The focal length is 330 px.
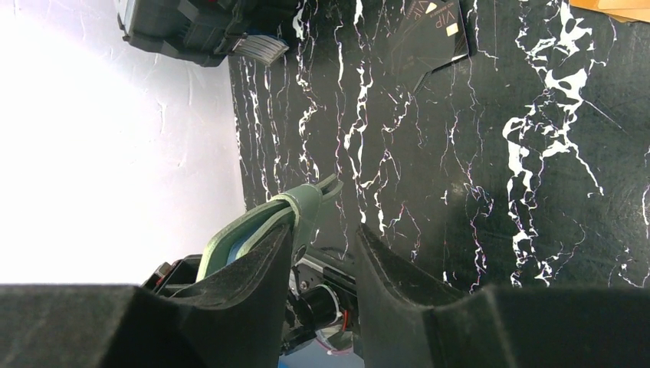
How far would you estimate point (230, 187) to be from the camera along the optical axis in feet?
2.451

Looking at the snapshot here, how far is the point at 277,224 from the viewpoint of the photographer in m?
0.150

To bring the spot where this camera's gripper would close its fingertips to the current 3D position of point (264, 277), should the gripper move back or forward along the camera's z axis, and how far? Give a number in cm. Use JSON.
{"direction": "back", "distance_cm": 5.8}

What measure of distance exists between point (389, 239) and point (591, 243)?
217 millimetres

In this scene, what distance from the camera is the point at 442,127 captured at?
0.345 meters

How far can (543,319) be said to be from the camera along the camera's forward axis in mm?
32

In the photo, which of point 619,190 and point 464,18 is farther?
point 464,18

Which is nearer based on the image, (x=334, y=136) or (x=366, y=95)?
(x=366, y=95)

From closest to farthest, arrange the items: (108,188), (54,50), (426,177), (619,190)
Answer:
(619,190) < (426,177) < (54,50) < (108,188)

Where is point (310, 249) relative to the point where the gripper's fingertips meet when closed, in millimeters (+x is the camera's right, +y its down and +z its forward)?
(-26, 91, 440)

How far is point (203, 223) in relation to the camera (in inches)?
28.33

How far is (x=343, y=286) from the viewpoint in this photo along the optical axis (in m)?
0.530

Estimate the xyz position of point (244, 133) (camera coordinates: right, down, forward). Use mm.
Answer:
(-169, -114, 695)

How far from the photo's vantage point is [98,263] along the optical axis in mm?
602

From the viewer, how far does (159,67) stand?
0.617m

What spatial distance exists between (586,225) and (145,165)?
665 millimetres

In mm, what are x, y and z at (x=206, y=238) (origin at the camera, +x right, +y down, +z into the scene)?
(-262, 111, 730)

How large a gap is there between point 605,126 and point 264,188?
55.1 cm

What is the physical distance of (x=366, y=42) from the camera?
1.315ft

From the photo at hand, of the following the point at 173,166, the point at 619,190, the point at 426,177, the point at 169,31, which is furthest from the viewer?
the point at 173,166

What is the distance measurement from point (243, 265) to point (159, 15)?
0.443 metres

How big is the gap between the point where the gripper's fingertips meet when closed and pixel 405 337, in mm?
91

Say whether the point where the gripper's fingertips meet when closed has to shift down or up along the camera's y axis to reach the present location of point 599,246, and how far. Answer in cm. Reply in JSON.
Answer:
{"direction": "down", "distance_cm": 2.7}

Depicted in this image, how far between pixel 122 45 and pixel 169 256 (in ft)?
1.331

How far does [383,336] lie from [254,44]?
49.6 centimetres

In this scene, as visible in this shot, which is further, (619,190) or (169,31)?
(169,31)

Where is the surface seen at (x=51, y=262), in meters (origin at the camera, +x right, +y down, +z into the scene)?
(-0.464, 0.127, 0.557)
